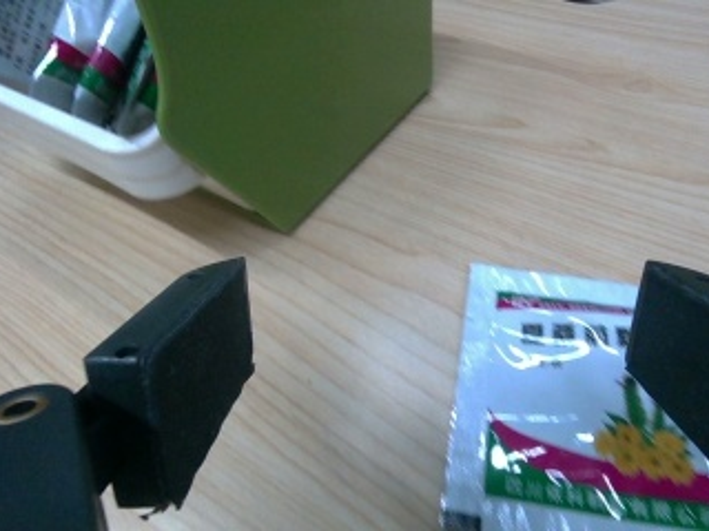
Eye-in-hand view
1. Length of the straight line joining the holder seen at (289, 100) and the point at (632, 414)?
A) 8 inches B) 5 inches C) 4 inches
B
2. Estimate how far from the lens the point at (399, 248) is.
A) 4 inches B) 7 inches C) 14 inches
B
3. Of the point at (632, 414) and the holder seen at (289, 100), which has the smaller depth?
A) the holder seen at (289, 100) B) the point at (632, 414)
B
4. What distance separates the point at (464, 454) from the camera?
A) 5 inches B) 8 inches C) 3 inches
A
5. What's the range from the camera to the point at (530, 131)?
A) 9 inches B) 5 inches
A
6. I'd like the distance from the camera to the point at (360, 279).
A) 11 inches B) 7 inches
B
